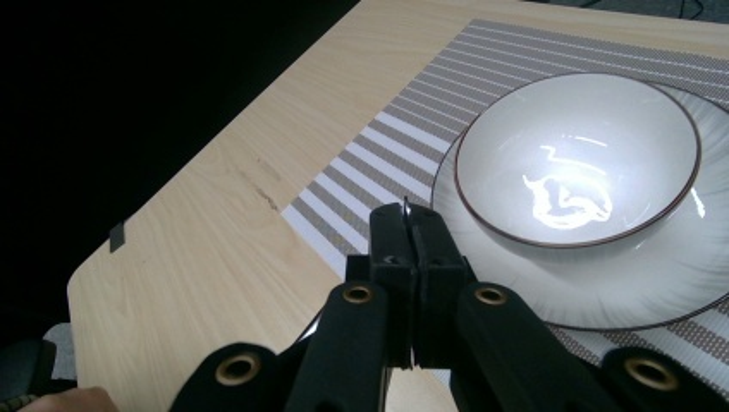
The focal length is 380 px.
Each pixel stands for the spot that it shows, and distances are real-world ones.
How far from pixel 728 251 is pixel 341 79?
38.4cm

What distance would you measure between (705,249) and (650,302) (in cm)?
4.5

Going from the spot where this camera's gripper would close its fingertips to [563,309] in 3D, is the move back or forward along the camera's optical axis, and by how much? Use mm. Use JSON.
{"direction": "forward", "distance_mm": 95}

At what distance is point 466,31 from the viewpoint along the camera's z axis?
1.319ft

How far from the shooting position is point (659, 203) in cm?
19.1

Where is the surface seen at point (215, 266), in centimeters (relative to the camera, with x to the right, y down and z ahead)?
(-14.9, 6.2, 37.6)

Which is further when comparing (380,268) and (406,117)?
(406,117)

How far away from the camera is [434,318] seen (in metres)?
0.079

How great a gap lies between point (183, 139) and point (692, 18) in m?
1.354

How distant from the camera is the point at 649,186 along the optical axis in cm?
20.2

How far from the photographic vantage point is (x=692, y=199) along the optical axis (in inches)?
8.57

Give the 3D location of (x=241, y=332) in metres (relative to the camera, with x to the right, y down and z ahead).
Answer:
(-0.105, 0.109, 0.320)

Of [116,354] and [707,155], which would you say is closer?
[707,155]

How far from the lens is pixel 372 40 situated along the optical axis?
47.2cm

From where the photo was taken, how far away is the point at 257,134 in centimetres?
47.1

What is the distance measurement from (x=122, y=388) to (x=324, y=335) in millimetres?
385

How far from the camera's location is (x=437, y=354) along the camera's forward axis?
8.0 cm

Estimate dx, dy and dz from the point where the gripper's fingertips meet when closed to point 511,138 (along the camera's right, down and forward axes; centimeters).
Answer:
(8.5, -5.0, 12.5)

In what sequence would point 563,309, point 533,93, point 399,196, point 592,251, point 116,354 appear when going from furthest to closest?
point 116,354, point 399,196, point 533,93, point 563,309, point 592,251

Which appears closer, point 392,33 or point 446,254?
point 446,254

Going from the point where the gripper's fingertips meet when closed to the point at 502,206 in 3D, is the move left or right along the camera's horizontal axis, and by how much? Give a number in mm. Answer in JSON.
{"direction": "right", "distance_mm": 79}

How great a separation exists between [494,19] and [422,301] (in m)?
0.404

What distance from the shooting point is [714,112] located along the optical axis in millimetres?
218

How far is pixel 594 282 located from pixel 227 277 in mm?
304

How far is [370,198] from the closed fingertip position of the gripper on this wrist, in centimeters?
22.5

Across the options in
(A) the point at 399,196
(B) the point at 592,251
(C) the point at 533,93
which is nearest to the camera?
(B) the point at 592,251

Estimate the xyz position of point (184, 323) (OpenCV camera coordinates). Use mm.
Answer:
(-170, 112, 354)
